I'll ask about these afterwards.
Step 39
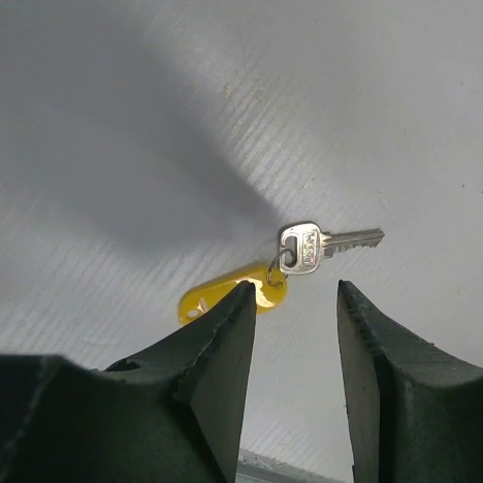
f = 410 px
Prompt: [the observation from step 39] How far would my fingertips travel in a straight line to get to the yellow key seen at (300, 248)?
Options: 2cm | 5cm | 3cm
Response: 3cm

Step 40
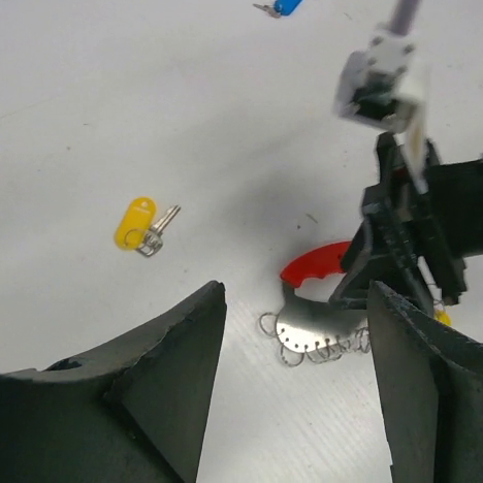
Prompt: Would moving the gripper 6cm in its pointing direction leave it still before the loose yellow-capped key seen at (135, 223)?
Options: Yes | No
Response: Yes

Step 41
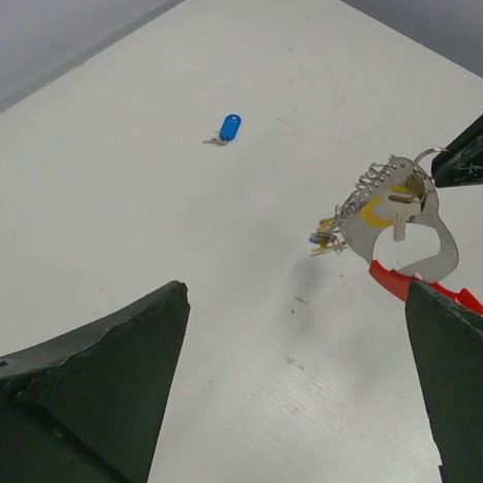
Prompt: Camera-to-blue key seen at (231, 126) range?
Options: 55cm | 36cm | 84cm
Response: 55cm

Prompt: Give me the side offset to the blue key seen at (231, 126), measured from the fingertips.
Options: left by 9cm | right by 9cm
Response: left by 9cm

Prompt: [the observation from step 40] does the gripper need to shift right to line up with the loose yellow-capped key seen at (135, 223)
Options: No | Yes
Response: No

